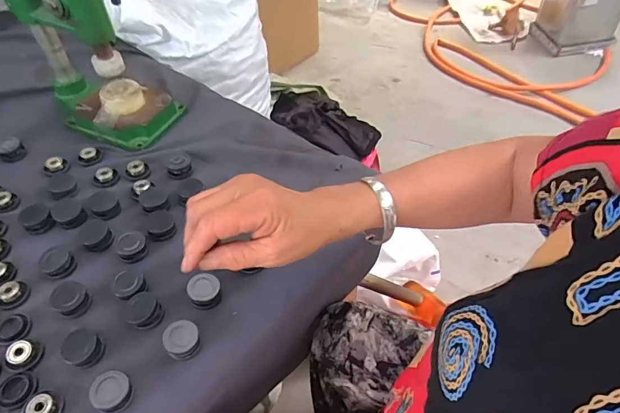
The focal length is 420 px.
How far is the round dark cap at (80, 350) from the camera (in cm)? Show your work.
Opposite edges: (60, 348), (104, 347)
Physical span ~ 4.2 cm
Span in the image = sqrt((104 - 60)**2 + (348 - 347)**2) = 44 px
Depth = focal length * physical span / span in the image = 420 * 4.2 / 44 = 40.1 cm
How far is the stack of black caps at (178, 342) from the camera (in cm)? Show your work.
Opposite edges: (181, 319), (181, 359)
Physical span ~ 3.8 cm
Span in the image = 359 - 319 = 40 px
Depth = focal length * physical span / span in the image = 420 * 3.8 / 40 = 39.9 cm
